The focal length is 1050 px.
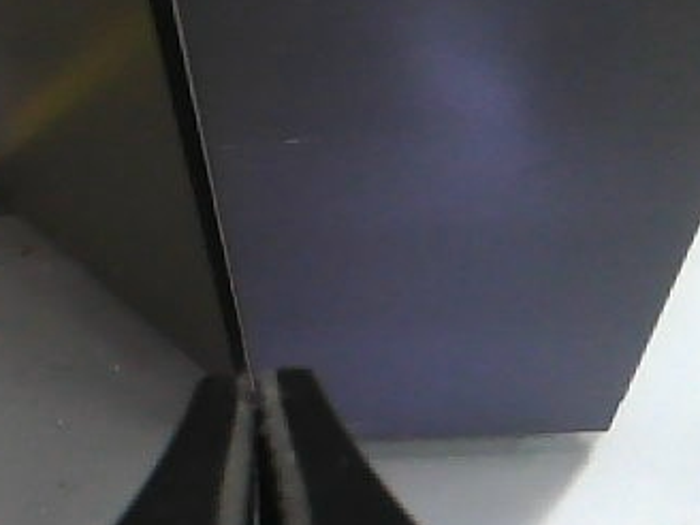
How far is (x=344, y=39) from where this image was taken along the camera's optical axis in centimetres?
64.4

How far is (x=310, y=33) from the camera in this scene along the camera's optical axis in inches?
25.17

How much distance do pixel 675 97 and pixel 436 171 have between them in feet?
0.544

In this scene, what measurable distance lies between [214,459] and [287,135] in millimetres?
639

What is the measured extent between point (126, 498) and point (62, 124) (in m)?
0.443

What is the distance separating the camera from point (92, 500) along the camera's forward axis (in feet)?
3.822

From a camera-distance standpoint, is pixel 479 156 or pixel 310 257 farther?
pixel 310 257

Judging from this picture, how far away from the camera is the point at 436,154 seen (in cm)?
74.0

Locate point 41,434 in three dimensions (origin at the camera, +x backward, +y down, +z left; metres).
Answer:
(-1.201, 0.197, 0.353)

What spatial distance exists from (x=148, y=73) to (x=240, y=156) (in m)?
0.089

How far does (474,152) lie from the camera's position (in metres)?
0.737

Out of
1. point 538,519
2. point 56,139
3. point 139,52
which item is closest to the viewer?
point 139,52

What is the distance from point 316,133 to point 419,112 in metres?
0.074

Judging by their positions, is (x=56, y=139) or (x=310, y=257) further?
(x=56, y=139)

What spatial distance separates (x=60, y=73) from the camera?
85.9cm

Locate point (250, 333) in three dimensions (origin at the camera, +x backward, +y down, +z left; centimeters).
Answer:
(-97.9, 6.7, 9.3)

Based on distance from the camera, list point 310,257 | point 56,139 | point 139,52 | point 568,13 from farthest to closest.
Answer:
point 56,139
point 310,257
point 139,52
point 568,13

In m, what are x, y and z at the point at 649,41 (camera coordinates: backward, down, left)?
(-0.642, -0.133, -0.179)

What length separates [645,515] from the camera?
1.146 metres

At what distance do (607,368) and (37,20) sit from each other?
603 millimetres

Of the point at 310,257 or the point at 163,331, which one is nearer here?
the point at 310,257

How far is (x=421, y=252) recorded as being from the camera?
851mm

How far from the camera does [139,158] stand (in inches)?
34.12
